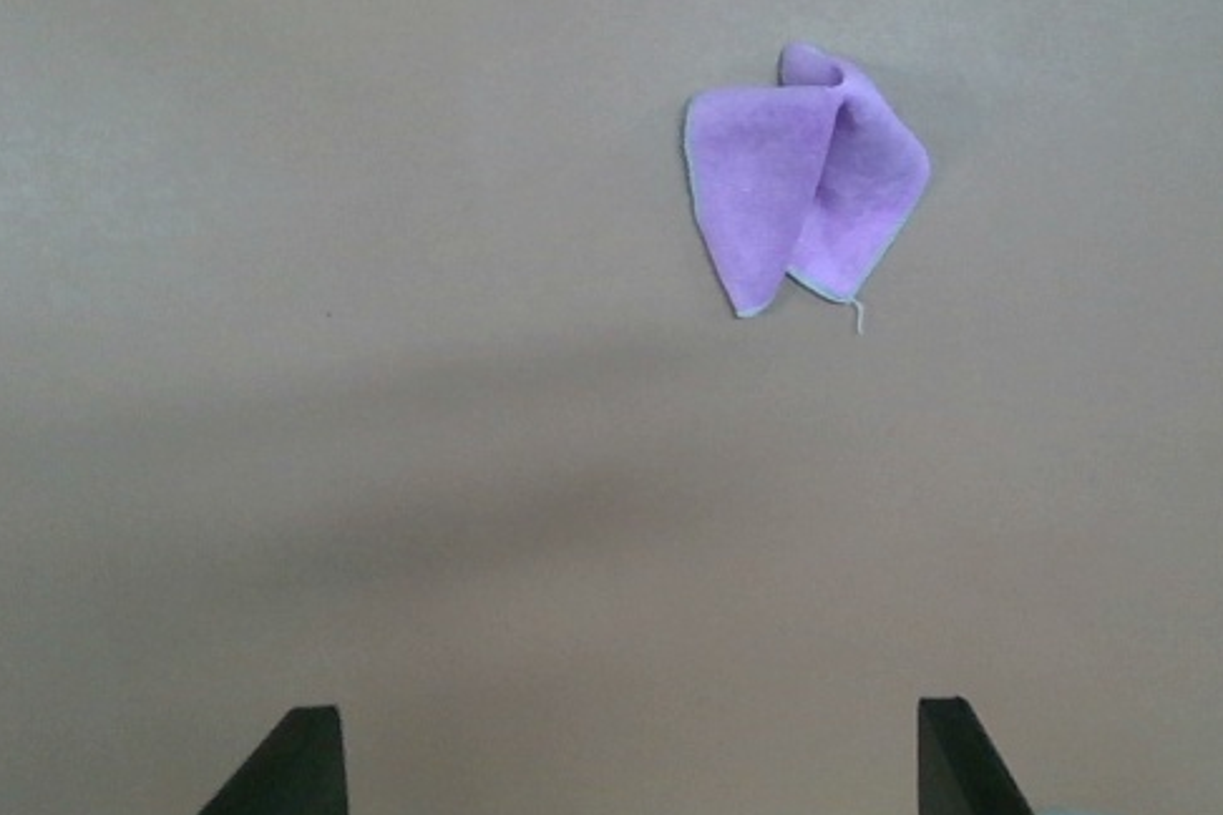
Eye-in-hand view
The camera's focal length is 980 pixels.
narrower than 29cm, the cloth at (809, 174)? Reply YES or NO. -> YES.
